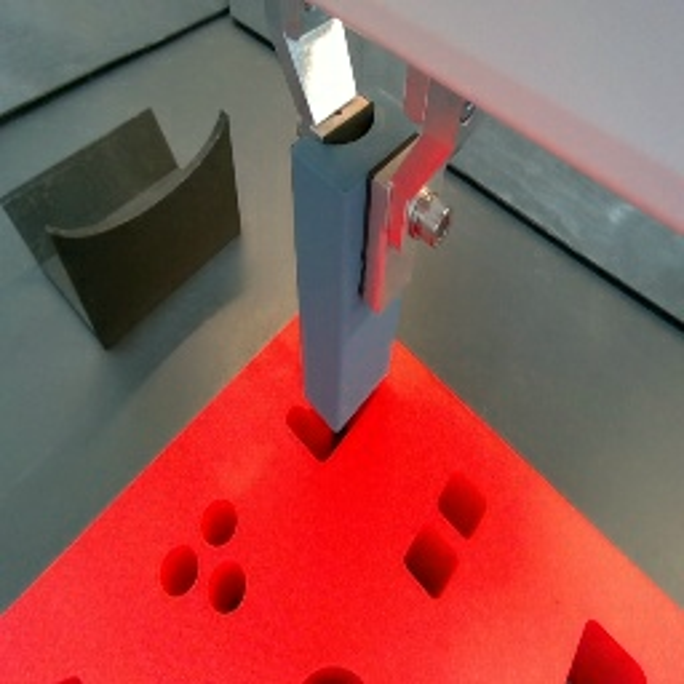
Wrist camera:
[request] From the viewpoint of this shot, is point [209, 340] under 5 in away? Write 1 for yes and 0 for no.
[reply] 0
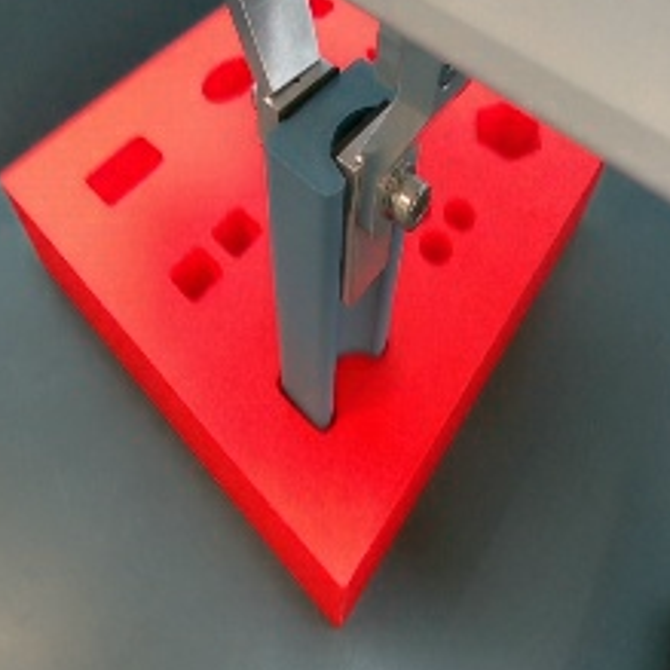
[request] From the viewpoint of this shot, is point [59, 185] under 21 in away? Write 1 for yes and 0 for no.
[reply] 1
